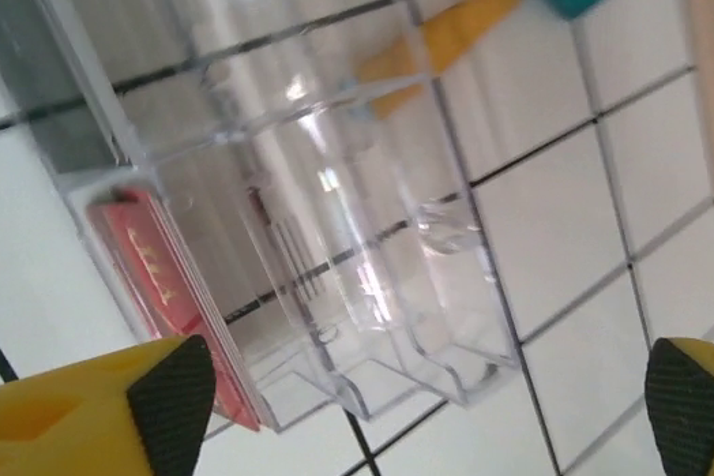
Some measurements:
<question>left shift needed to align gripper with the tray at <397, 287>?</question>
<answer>yes</answer>
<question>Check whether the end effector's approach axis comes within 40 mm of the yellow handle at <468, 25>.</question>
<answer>yes</answer>
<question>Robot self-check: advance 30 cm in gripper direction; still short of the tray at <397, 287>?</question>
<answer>no</answer>
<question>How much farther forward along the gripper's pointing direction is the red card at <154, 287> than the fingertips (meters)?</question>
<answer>0.073 m forward.</answer>
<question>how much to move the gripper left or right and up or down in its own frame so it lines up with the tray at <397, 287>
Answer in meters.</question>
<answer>The gripper should go 0.014 m left and 0.095 m down.</answer>
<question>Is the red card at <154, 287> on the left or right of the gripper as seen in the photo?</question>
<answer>Should be left.</answer>
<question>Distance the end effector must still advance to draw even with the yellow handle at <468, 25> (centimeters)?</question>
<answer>That'd be 18.2 cm.</answer>
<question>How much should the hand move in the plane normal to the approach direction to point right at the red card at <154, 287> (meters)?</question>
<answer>It's 0.091 m left and 0.043 m down.</answer>
